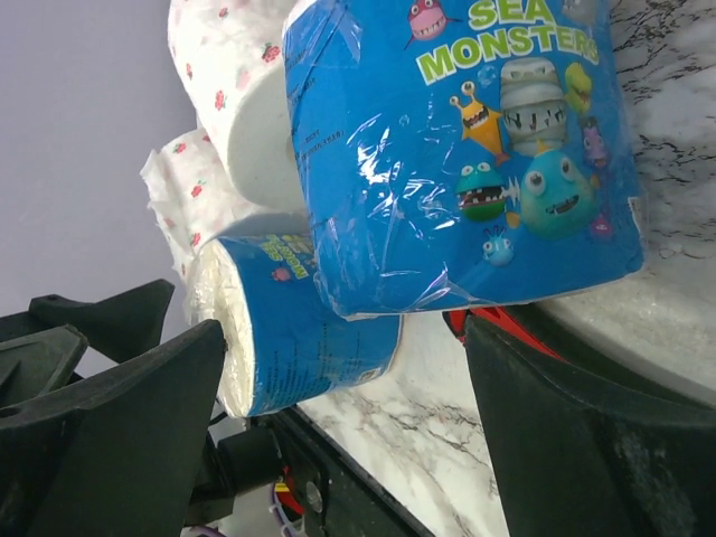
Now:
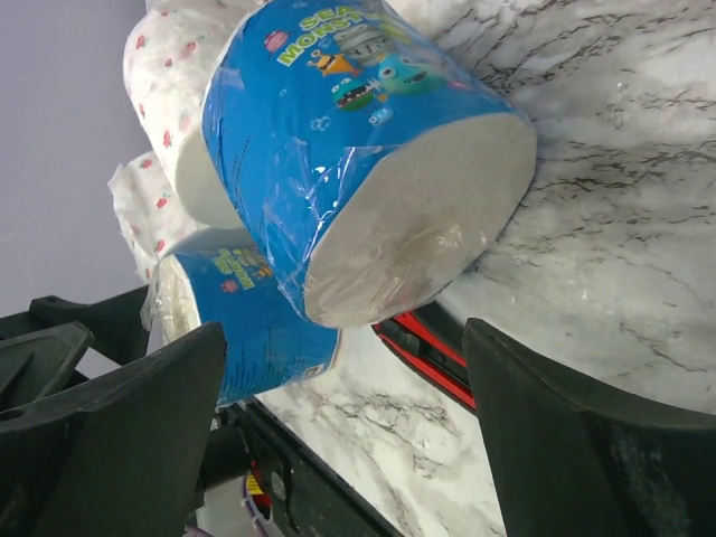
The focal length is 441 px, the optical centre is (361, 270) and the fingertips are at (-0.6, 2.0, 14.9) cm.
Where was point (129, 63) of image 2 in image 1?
[175, 17]
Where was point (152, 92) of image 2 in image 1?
[203, 46]
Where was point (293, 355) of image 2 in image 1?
[349, 356]
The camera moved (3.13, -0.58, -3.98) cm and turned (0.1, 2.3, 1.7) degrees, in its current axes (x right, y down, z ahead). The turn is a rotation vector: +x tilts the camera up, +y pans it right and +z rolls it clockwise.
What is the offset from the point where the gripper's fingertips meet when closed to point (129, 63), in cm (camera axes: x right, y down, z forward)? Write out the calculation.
Match in image 1: (175, 17)
Lens distortion: small
With the camera's turn undone = (175, 17) rotated by (-0.1, -2.3, -1.7) degrees = (146, 19)
Parallax in y = 19 − 63 = -44 px
Pixels from centre = 19 − 270 = -251 px
Depth = (focal length × move down − pixels from centre × move ahead) / parallax = (441 × (-0.58) − (-251) × (-3.98)) / (-44) = (-255.78 − 998.98) / (-44) = -1254.76 / (-44) = 28.5 cm
Right of the camera ≈ -15.2 cm
Down from the camera ≈ -13.7 cm
Offset = (right, down, depth) − fingertips = (-15.2, -13.7, 28.5) − (-0.6, 2.0, 14.9) = (-14.6, -15.7, 13.6) cm
Between the fingers? no
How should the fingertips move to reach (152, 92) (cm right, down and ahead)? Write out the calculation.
Match in image 1: (203, 46)
Lens distortion: small
With the camera's turn undone = (203, 46) rotated by (-0.1, -2.3, -1.7) degrees = (176, 49)
Parallax in y = 49 − 92 = -43 px
Pixels from centre = 49 − 270 = -221 px
Depth = (focal length × move down − pixels from centre × move ahead) / parallax = (441 × (-0.58) − (-221) × (-3.98)) / (-43) = (-255.78 − 879.58) / (-43) = -1135.36 / (-43) = 26.4 cm
Right of the camera ≈ -12.7 cm
Down from the camera ≈ -10.9 cm
Offset = (right, down, depth) − fingertips = (-12.7, -10.9, 26.4) − (-0.6, 2.0, 14.9) = (-12.1, -12.9, 11.5) cm
Between the fingers? no
